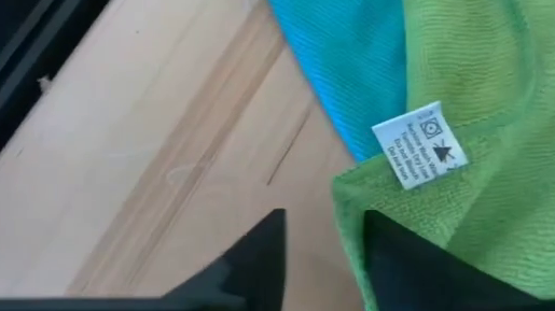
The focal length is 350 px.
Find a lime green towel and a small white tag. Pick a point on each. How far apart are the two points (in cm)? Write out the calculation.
Lime green towel: at (525, 43), depth ≈ 13.7 cm
Small white tag: at (417, 139), depth ≈ 12.8 cm
Gap across the image ≈ 6.0 cm
Depth gap = 13.7 - 12.8 = 0.9 cm
Total distance = √(gap across the image² + depth gap²) = √(6.0² + 0.9²) = 6.1 cm
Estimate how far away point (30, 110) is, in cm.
16.7
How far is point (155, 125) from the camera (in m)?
0.16
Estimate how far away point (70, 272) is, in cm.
14.8
